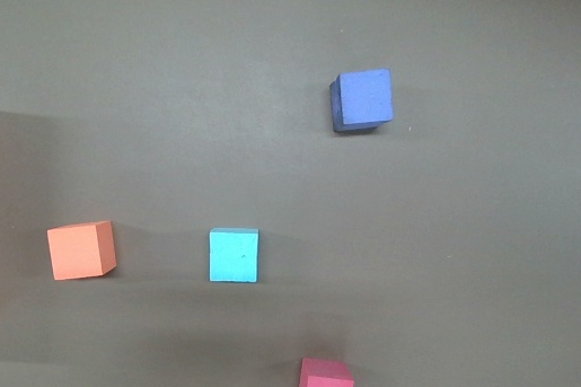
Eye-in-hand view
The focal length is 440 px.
Input: Is the blue block seen at (235, 246)'s width under 40 mm? (yes/no)
Output: No.
Input: How far is the blue block seen at (235, 246) from me, looking through this camera? Use millimetres. A rough figure will do.
Output: 529 mm.
